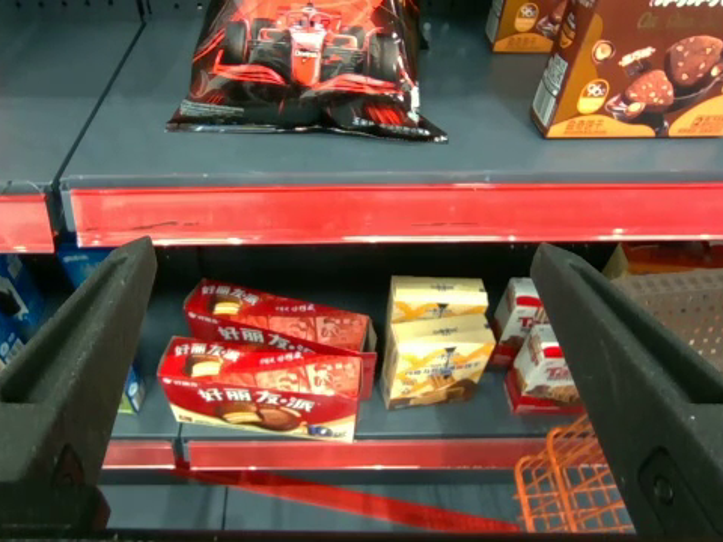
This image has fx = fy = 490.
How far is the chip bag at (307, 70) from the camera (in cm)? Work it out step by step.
Real span ≈ 16.5 cm
Edges: (193, 70), (416, 70)
Span in the image = 416 - 193 = 223 px
Distance from the camera = focal length · real span / span in the image = 490 · 16.5 / 223 = 36.3 cm
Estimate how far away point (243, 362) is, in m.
0.615
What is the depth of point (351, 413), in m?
0.631
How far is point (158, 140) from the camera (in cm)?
38.0
